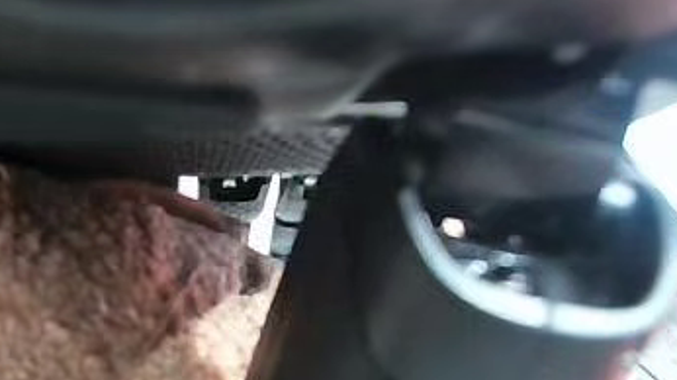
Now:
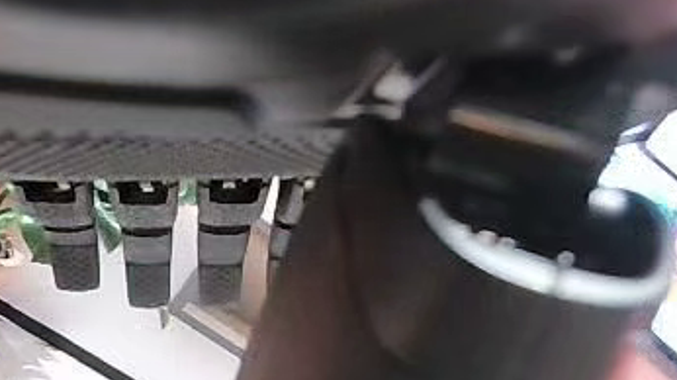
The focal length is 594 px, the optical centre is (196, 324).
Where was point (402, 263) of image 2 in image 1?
on the gripper
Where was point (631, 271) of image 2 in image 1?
on the gripper
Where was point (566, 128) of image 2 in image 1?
on the gripper
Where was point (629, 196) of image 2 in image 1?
on the gripper
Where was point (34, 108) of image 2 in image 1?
on the gripper
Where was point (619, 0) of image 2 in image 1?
on the gripper
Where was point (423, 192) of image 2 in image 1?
on the gripper
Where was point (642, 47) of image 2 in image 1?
on the gripper
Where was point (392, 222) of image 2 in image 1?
on the gripper
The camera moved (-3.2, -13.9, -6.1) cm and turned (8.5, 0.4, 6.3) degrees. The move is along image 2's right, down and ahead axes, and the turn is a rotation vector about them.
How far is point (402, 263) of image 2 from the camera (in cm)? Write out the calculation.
Match in image 1: it moves with the camera, so can't triangulate
Depth ≈ 5.8 cm
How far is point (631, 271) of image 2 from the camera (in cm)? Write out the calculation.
Match in image 1: it moves with the camera, so can't triangulate
Depth ≈ 5.7 cm
